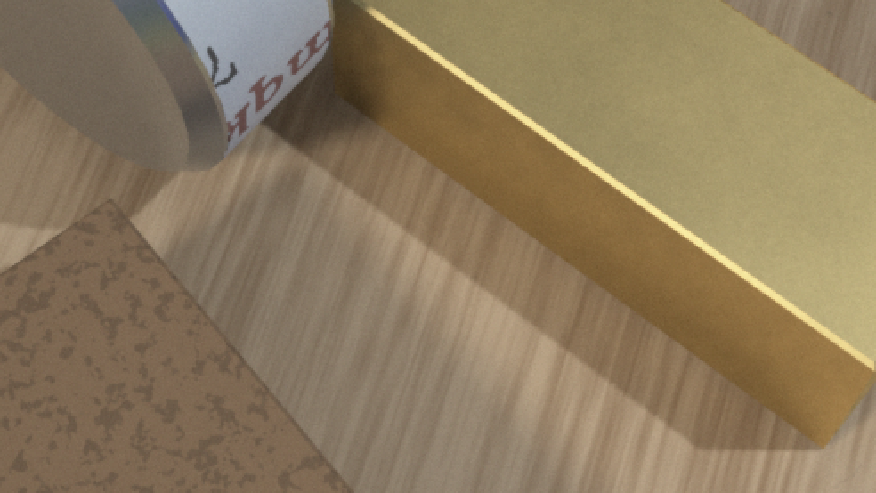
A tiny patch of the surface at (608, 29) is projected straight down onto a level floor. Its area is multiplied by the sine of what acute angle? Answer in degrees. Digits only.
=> 90
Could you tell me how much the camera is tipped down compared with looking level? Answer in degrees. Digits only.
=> 65
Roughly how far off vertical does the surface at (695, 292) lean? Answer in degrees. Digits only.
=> 0
